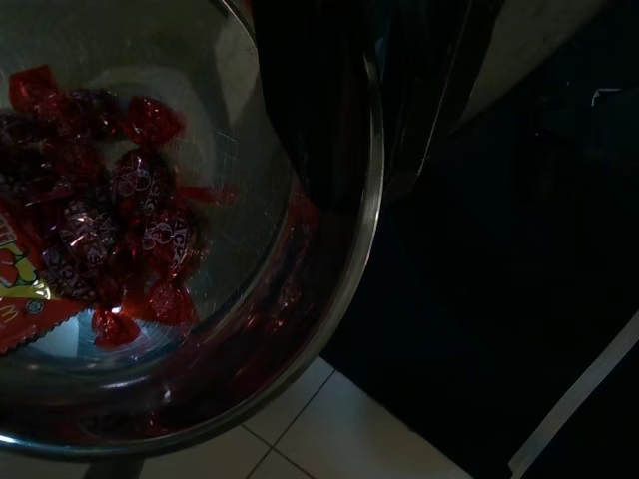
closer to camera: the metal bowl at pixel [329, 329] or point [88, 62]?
the metal bowl at pixel [329, 329]

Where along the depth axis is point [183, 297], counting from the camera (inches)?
around 5.3 in

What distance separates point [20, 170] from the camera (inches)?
around 5.0 in

